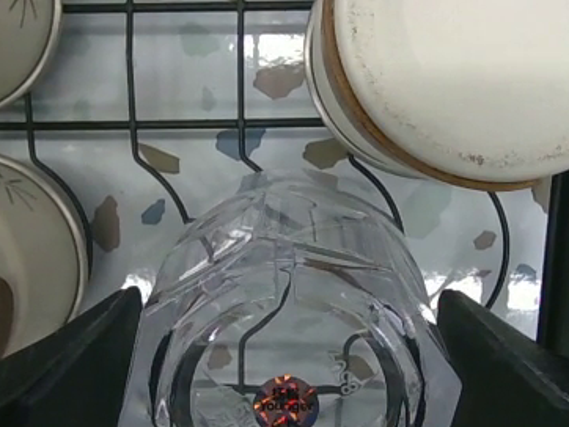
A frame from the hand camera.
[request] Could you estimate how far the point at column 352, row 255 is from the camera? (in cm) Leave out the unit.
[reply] 12.9
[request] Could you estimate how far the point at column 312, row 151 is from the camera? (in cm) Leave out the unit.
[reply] 22.5
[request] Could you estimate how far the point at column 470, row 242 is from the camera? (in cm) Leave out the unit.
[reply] 22.6
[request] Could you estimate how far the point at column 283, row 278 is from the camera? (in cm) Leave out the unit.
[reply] 11.8
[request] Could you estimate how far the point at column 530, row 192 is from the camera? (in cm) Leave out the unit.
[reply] 22.3
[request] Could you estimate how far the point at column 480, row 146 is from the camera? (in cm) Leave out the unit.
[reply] 11.4
